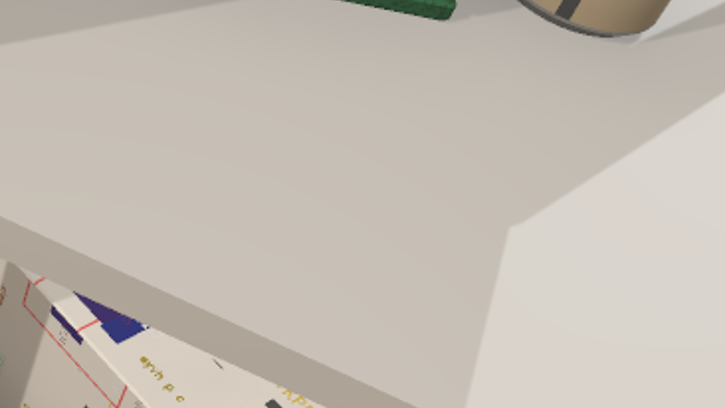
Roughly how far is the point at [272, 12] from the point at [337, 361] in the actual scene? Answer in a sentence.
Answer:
The actual distance between the point at [272, 12] and the point at [337, 361] is close to 11.0 centimeters.
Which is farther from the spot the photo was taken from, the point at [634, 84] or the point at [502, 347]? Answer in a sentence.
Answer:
Measured from the camera, the farther of the point at [634, 84] and the point at [502, 347] is the point at [634, 84].
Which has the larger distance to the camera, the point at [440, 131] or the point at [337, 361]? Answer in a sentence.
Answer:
Comparing the point at [337, 361] and the point at [440, 131], the more distant object is the point at [440, 131].
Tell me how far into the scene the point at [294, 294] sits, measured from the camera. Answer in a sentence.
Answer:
Seen from the camera, the point at [294, 294] lies at a depth of 26.8 centimeters.
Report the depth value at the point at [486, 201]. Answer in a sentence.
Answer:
The point at [486, 201] appears at a camera distance of 31.2 centimeters.
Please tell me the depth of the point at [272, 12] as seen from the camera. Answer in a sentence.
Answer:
The camera is separated from the point at [272, 12] by 33.4 centimeters.
